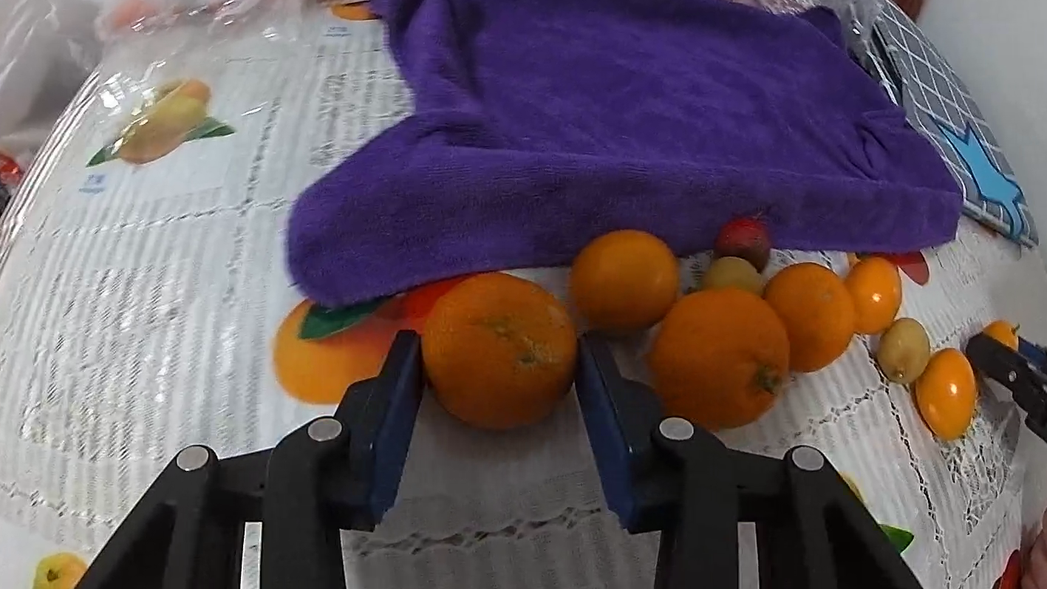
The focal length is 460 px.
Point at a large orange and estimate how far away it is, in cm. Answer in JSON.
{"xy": [499, 340], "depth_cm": 10.3}
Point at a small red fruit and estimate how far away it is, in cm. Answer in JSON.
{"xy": [746, 236], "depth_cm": 15.0}
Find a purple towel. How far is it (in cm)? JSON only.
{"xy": [581, 106], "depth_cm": 21.7}
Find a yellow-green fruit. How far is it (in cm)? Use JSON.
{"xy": [729, 273], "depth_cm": 14.0}
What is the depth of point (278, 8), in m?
0.24
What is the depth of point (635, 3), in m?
0.29
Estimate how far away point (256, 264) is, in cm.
14.3
